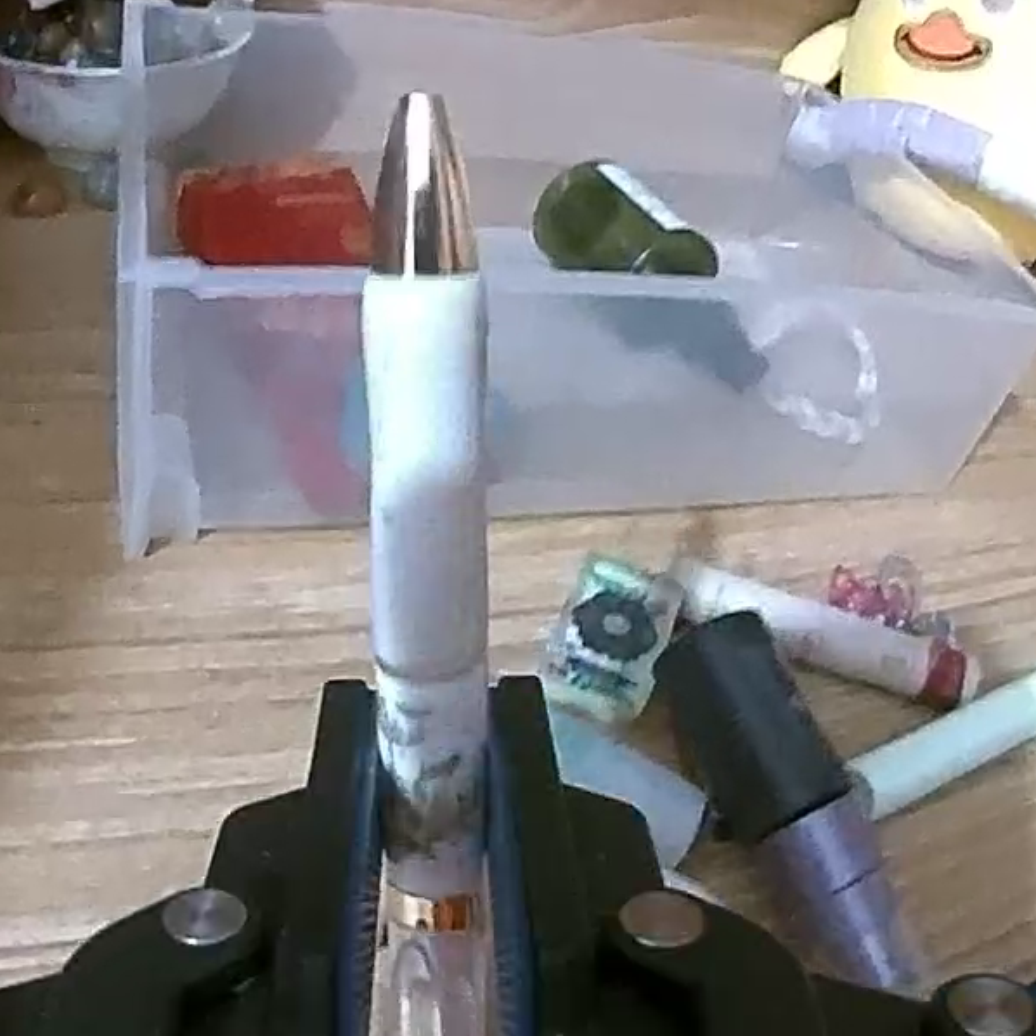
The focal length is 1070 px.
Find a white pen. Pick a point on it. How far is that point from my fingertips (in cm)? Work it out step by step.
Where the fingertips would meet: at (435, 720), depth ≈ 13.1 cm
White pen: at (423, 297), depth ≈ 9.1 cm
Ahead = object depth − fingertip depth = 9.1 − 13.1 = -4.0 cm
Right of the fingertips ≈ -0.1 cm
Down from the fingertips ≈ -4.7 cm
Straight-line distance = √(ahead² + right² + down²) = √((-4.0)² + (-0.1)² + (-4.7)²) = 6.2 cm
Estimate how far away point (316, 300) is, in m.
0.205
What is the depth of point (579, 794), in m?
0.097
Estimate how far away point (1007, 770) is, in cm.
23.3
